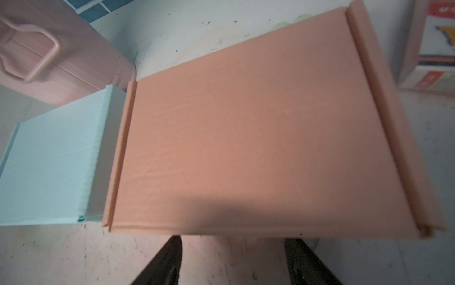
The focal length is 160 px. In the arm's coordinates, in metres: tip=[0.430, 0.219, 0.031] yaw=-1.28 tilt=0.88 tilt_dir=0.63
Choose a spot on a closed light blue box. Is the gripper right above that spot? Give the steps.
Closed light blue box: at (46, 170)
Going straight down, the gripper lands at: (239, 236)
Error right in the image ≈ -0.160 m
Error up in the image ≈ 0.048 m
Image right, in the arm's axes = (cos(yaw), sin(yaw)) = (cos(-1.28), sin(-1.28)) = (0.287, -0.958)
Image up, in the arm's axes = (-sin(yaw), cos(yaw)) = (0.958, 0.287)
Move = error right × image right + error up × image up = -0.160 × (0.287, -0.958) + 0.048 × (0.958, 0.287) = (0.000, 0.167) m
Goal = tip + move = (0.430, 0.219) + (0.000, 0.167) = (0.430, 0.386) m
Distance to move = √(0.000² + 0.167²) = 0.167 m
Lined up (within 0.02 m)? 0.167 ≥ 0.02, so no
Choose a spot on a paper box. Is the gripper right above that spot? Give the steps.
Paper box: at (258, 135)
Going straight down, the gripper lands at: (239, 236)
Error right in the image ≈ 0.025 m
Error up in the image ≈ 0.049 m
Image right, in the arm's axes = (cos(yaw), sin(yaw)) = (cos(-1.28), sin(-1.28)) = (0.287, -0.958)
Image up, in the arm's axes = (-sin(yaw), cos(yaw)) = (0.958, 0.287)
Move = error right × image right + error up × image up = 0.025 × (0.287, -0.958) + 0.049 × (0.958, 0.287) = (0.054, -0.010) m
Goal = tip + move = (0.430, 0.219) + (0.054, -0.010) = (0.484, 0.209) m
Distance to move = √(0.054² + (-0.010)²) = 0.055 m
Lined up (within 0.02 m)? 0.055 ≥ 0.02, so no
